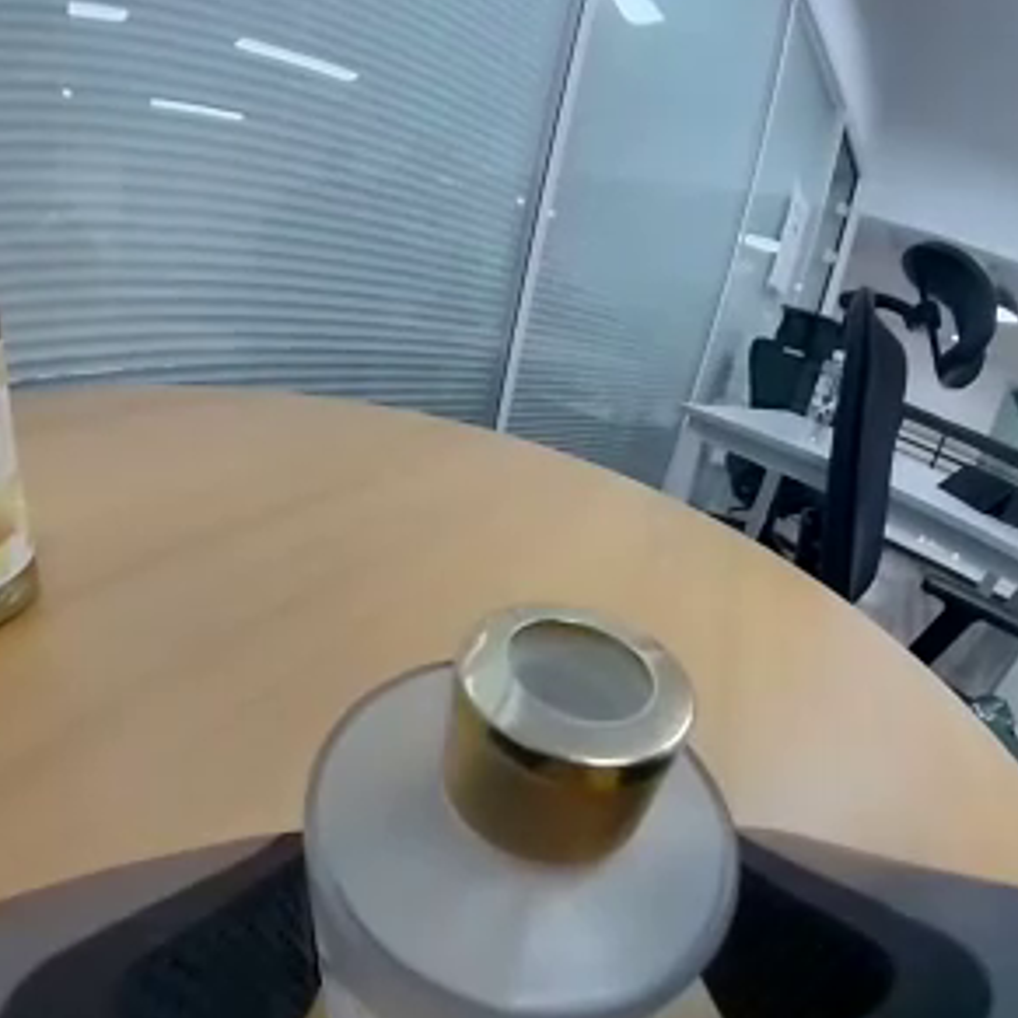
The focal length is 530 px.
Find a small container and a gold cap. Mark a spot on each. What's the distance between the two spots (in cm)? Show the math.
Small container: pixel (519, 834), depth ≈ 5.6 cm
Gold cap: pixel (571, 715), depth ≈ 5.5 cm
Offset in the image plane ≈ 1.5 cm
Depth offset = 5.6 − 5.5 = 0.1 cm
Distance = √(offset in the image plane² + depth offset²) = √(1.5² + 0.1²) = 1.5 cm
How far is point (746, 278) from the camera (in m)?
1.822
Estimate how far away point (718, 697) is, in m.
0.235
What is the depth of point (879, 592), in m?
2.520
